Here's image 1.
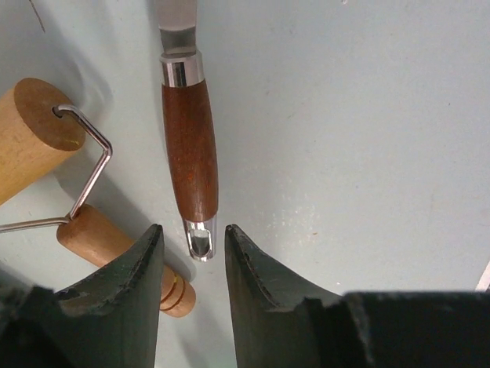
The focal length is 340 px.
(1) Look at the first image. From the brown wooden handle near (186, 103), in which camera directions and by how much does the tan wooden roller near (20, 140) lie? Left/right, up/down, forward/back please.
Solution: Left by 0.07 meters, down by 0.02 meters and back by 0.01 meters
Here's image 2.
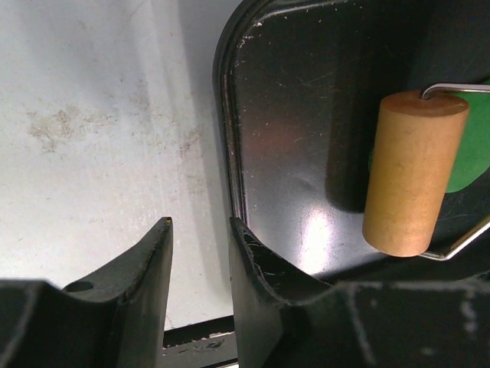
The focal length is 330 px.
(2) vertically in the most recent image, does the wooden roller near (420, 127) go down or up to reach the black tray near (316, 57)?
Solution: Up
